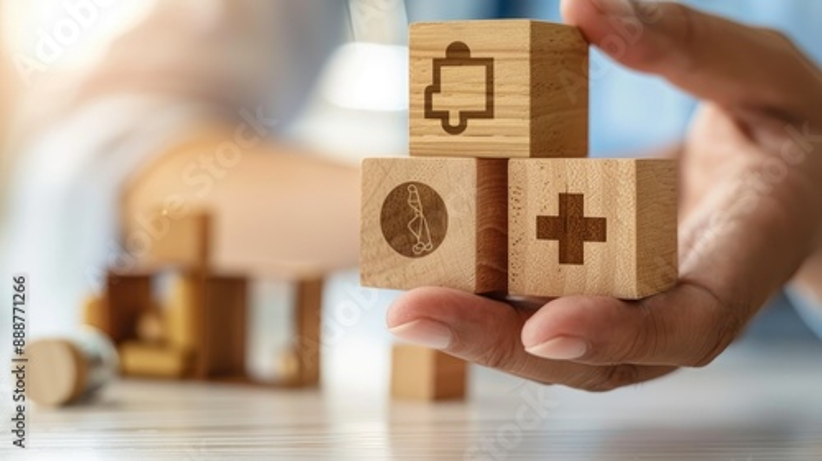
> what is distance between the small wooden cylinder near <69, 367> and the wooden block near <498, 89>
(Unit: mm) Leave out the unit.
193
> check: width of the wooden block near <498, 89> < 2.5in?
yes
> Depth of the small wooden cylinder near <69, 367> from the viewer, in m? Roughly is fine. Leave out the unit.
0.61
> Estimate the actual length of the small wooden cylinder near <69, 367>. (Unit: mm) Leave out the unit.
30
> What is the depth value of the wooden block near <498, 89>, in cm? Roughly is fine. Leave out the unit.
49
